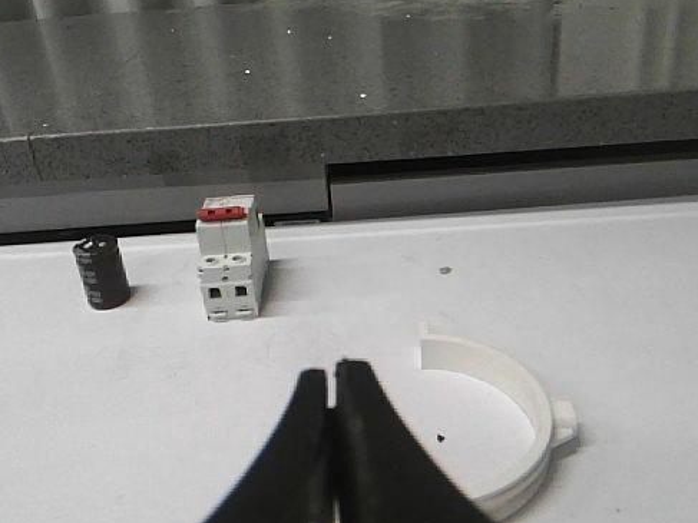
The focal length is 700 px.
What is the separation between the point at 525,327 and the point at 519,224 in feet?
0.46

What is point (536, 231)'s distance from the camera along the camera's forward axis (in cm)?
55.5

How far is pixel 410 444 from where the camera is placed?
8.8cm

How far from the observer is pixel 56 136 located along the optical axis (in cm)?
53.8

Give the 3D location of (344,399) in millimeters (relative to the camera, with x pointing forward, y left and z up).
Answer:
(100, 1, -19)

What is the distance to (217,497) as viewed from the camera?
346 mm

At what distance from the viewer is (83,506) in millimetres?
347

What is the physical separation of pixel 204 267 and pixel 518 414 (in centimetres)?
21.4

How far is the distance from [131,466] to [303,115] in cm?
29.3

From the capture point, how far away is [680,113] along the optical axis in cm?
53.4

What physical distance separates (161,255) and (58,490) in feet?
0.79

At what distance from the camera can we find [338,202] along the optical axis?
1.934 feet

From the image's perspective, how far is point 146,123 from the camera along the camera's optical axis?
1.809 feet

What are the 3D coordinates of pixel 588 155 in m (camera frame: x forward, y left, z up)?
(0.578, -0.194, 0.086)

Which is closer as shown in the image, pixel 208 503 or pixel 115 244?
pixel 208 503

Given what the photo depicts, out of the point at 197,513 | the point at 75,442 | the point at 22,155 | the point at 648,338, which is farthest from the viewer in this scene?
the point at 22,155

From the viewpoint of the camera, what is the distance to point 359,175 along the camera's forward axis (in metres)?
0.58

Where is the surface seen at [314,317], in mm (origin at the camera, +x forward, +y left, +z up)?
(475, 23, -37)

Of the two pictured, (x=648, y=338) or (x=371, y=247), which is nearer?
(x=648, y=338)

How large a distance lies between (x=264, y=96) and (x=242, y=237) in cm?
18.2

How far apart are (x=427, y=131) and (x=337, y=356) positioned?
20.1 centimetres

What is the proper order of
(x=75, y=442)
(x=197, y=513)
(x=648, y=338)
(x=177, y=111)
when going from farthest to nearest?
(x=177, y=111) > (x=648, y=338) > (x=75, y=442) > (x=197, y=513)

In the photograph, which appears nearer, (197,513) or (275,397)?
(197,513)
